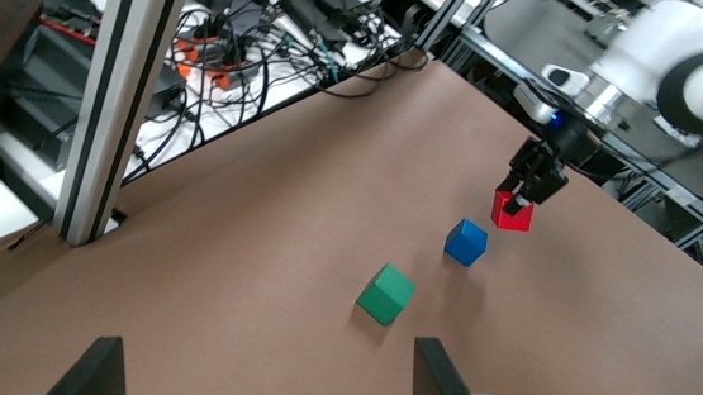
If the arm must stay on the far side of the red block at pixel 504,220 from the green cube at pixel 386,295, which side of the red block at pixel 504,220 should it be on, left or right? Right
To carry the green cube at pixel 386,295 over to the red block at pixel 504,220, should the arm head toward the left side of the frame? No
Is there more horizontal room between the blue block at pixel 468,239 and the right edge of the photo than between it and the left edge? No
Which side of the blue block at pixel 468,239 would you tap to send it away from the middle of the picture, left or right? Left
